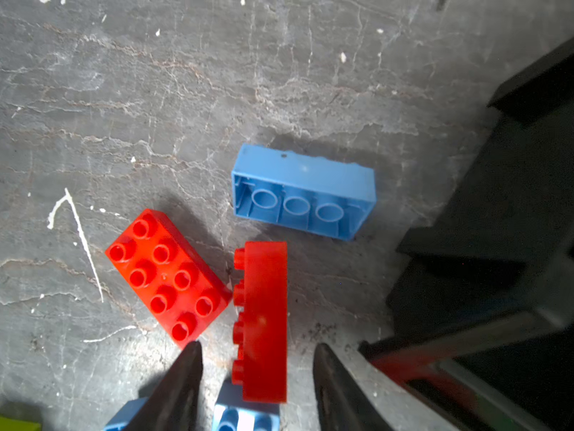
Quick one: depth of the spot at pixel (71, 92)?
approximately 14.0 cm
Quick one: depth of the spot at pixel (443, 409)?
approximately 10.3 cm
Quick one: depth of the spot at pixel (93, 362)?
approximately 12.7 cm
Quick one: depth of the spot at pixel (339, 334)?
approximately 13.6 cm
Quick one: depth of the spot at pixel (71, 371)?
approximately 12.6 cm
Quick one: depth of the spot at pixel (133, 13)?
approximately 14.7 cm
